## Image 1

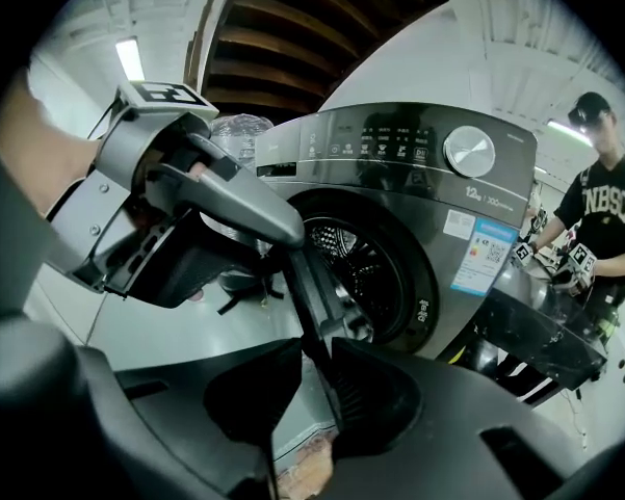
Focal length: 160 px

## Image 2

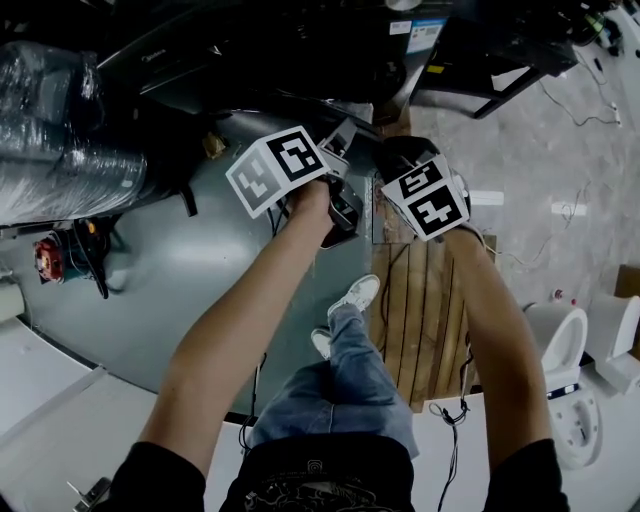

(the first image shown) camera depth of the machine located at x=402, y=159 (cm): 18.0
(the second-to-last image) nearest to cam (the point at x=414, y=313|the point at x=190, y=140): point at x=190, y=140
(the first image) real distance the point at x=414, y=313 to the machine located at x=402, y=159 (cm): 26.3
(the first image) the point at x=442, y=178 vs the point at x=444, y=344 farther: point at x=444, y=344
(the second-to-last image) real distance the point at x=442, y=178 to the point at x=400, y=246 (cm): 11.8
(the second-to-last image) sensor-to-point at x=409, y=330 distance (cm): 26.7
